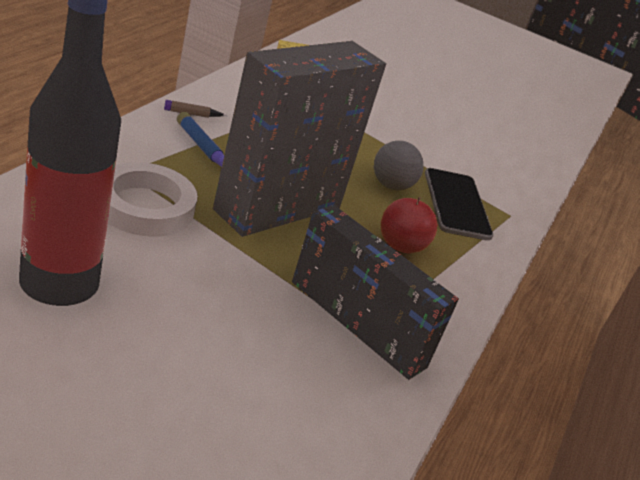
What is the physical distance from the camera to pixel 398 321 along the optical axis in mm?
821

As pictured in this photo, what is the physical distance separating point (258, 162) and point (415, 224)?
0.203 m

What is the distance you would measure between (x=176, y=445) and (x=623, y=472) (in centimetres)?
59.8

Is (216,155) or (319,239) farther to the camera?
(216,155)

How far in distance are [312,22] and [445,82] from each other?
77.02 inches

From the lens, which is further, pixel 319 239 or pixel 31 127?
pixel 319 239

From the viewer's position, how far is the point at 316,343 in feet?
2.771

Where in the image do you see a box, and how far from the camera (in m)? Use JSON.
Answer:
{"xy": [373, 291], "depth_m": 0.832}

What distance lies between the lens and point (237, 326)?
83.5cm

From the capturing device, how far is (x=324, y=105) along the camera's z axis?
3.006 ft

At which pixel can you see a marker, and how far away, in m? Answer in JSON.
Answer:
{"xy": [200, 138], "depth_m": 1.082}

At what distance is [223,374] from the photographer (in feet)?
2.550

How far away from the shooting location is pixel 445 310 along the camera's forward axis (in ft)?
2.602

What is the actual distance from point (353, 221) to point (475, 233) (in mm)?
273

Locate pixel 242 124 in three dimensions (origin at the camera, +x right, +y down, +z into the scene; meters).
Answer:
(-0.084, -0.125, 0.908)

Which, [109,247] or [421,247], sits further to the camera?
[421,247]

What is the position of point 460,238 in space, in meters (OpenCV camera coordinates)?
(0.181, -0.002, 1.077)

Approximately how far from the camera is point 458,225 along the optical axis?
108.5 cm

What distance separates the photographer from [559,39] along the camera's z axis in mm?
3576
